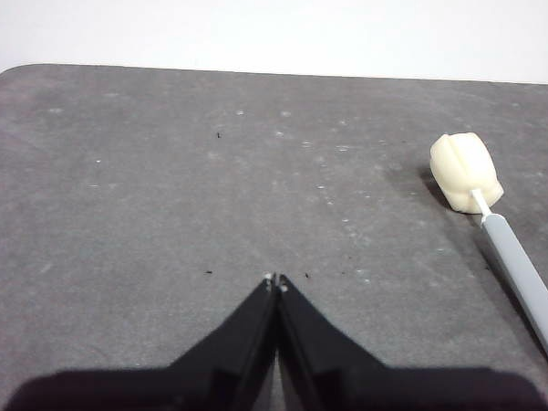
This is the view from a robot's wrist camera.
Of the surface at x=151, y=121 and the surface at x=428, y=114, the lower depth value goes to the surface at x=151, y=121.
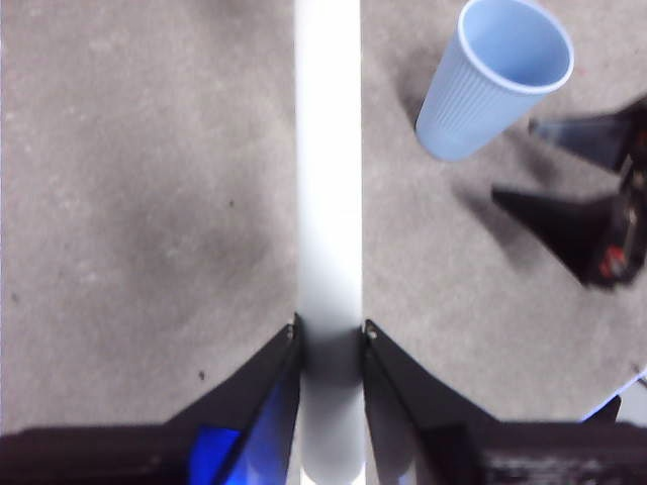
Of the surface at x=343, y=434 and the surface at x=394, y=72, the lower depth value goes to the surface at x=343, y=434.
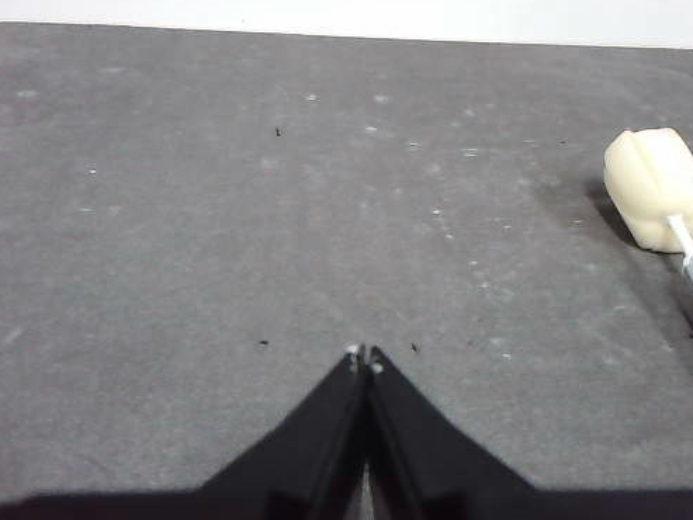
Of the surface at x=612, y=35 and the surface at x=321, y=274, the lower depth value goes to the surface at x=321, y=274.
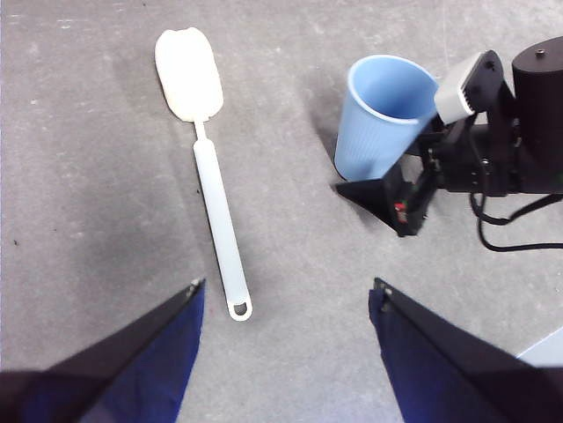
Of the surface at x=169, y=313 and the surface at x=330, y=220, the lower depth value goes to the surface at x=169, y=313.
